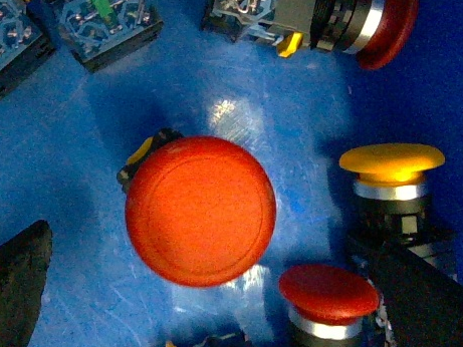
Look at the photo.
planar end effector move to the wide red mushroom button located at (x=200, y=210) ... 3mm left, then 9mm up
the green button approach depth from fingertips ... not in view
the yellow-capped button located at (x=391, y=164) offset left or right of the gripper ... 73mm right
